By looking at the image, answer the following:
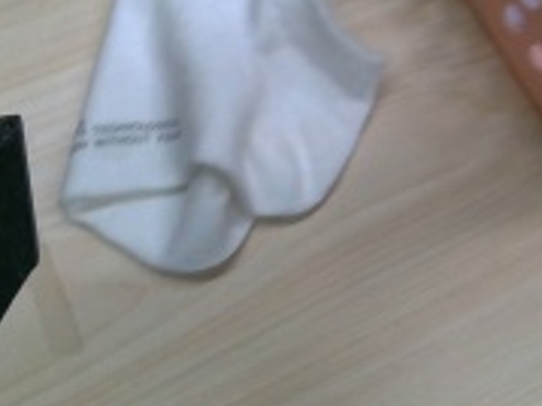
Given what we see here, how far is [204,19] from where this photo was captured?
0.215 metres

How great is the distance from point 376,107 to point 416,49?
0.026 metres

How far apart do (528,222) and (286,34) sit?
10.3 centimetres

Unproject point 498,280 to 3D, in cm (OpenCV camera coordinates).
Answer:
(7.2, 2.4, 20.9)

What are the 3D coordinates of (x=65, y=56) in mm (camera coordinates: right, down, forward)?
(-71, -51, 226)

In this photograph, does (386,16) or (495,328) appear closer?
(495,328)

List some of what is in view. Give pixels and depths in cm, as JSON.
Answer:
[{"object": "sock", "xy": [222, 122], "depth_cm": 21.8}]

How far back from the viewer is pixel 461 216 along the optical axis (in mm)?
213

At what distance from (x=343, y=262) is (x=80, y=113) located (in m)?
0.101

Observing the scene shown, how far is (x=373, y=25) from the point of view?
0.227m

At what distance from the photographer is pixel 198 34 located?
0.711 feet

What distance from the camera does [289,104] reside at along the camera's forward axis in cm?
22.1

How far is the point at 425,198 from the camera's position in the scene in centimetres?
21.4

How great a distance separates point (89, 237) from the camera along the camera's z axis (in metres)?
0.214

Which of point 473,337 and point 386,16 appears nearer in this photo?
point 473,337

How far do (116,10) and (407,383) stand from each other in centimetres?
15.2

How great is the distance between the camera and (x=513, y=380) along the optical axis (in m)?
0.203
